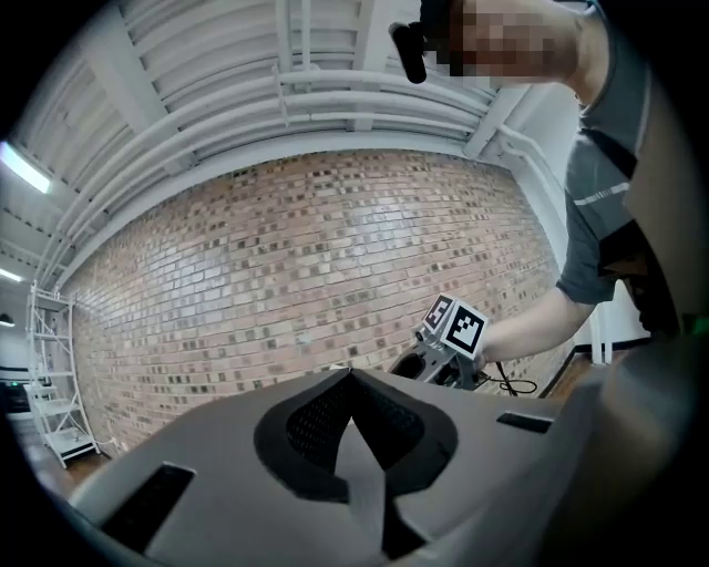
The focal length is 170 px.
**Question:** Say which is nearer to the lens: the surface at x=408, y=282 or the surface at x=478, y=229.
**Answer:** the surface at x=408, y=282

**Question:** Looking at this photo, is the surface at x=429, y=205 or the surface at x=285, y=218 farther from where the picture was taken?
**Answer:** the surface at x=429, y=205

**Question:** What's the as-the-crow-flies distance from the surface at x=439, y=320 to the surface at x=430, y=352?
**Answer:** 60 mm

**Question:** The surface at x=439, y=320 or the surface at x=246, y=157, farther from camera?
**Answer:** the surface at x=246, y=157

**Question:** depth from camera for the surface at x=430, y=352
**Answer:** 247 mm

